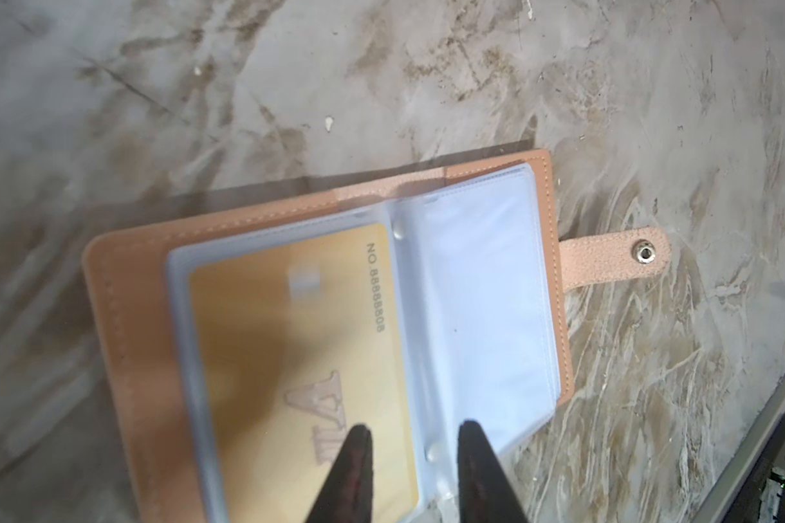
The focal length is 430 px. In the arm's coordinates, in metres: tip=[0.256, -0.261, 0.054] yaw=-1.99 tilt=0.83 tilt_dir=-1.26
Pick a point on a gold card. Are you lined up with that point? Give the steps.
Gold card: pixel (296, 307)
Where the gripper would land if lowered straight down: (344, 401)
Error right in the image: about -0.015 m
Error up in the image: about 0.025 m
Image right, in the arm's axes = (cos(yaw), sin(yaw)) = (cos(-1.99), sin(-1.99)) = (-0.407, -0.913)
Image up, in the arm's axes = (-sin(yaw), cos(yaw)) = (0.913, -0.407)
Move = error right * image right + error up * image up = -0.015 * (-0.407, -0.913) + 0.025 * (0.913, -0.407) = (0.029, 0.004) m
Target = tip + move = (0.256, -0.261) + (0.029, 0.004) = (0.285, -0.257) m
Distance to move = sqrt(0.029^2 + 0.004^2) = 0.029 m
Lined up (within 0.02 m)? 0.029 >= 0.02, so no
